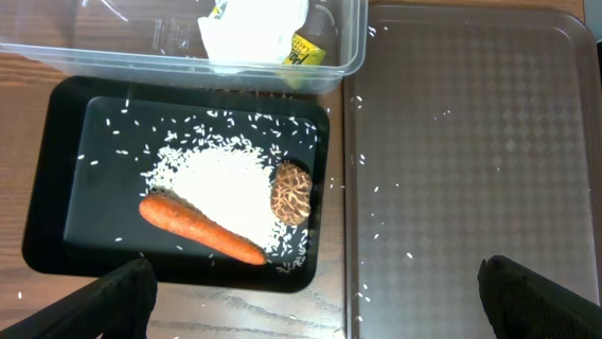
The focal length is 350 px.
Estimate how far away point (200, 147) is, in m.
0.37
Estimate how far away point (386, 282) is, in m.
0.36
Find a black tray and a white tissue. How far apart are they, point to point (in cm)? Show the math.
Black tray: pixel (86, 197), depth ≈ 35.5 cm
White tissue: pixel (246, 37), depth ≈ 34.0 cm
Difference in the image plane ≈ 23.4 cm
Depth difference = 35.5 - 34.0 = 1.5 cm
Straight-line distance = √(difference in the image plane² + depth difference²) = √(23.4² + 1.5²) = 23.4 cm
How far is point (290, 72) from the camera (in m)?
0.30
